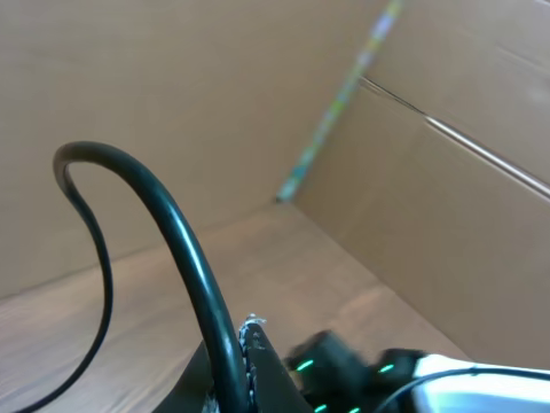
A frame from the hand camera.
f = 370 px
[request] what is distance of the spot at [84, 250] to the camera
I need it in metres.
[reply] approx. 0.676 m
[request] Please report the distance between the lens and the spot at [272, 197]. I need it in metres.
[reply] approx. 1.172 m
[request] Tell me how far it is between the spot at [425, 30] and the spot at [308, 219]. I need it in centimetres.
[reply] approx. 60.6 cm
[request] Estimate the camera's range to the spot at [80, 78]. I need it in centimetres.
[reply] approx. 46.9 cm
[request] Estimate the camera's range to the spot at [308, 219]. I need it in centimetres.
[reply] approx. 121.9 cm
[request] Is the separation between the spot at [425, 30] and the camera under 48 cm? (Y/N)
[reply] N
